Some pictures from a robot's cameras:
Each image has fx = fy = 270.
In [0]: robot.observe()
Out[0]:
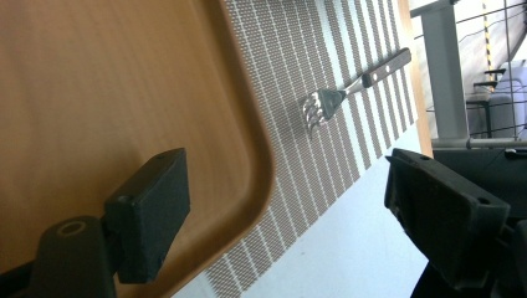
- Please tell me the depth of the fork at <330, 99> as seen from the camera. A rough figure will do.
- around 0.20 meters
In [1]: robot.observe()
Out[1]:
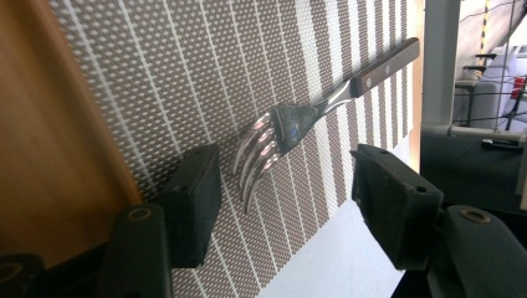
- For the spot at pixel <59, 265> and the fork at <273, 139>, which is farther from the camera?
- the fork at <273, 139>
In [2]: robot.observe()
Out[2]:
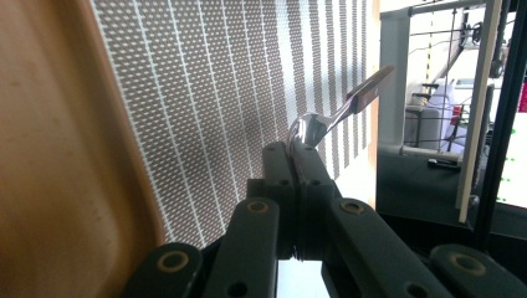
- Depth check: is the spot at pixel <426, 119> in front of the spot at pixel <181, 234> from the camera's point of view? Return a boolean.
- false
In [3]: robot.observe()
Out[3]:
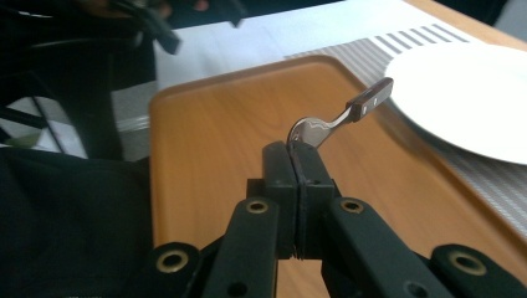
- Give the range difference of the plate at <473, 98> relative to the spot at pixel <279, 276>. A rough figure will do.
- around 0.11 meters
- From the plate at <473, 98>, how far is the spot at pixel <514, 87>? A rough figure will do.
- around 0.05 meters
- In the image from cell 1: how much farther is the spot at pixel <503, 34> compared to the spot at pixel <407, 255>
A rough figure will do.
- around 3.04 meters
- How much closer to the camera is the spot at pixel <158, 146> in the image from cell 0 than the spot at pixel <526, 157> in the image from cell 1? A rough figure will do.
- 1.00 meters
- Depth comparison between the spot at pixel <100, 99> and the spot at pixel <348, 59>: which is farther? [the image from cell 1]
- the spot at pixel <348, 59>
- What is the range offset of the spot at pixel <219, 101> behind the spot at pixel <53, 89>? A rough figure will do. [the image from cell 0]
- around 0.04 meters
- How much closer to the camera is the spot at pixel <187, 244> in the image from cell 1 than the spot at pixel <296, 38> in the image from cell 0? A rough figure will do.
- 0.11 meters
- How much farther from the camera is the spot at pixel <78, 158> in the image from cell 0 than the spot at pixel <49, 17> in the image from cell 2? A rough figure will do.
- 0.03 meters
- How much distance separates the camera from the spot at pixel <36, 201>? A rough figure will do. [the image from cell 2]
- around 0.07 meters
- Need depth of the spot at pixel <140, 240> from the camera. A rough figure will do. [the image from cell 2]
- around 0.09 meters
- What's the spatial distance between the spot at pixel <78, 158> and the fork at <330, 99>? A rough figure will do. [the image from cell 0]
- around 0.16 meters
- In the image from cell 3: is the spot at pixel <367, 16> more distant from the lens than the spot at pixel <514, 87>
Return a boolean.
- true
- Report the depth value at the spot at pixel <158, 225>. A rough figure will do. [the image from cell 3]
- around 0.23 meters
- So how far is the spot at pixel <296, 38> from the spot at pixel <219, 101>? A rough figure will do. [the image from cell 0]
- around 0.08 meters
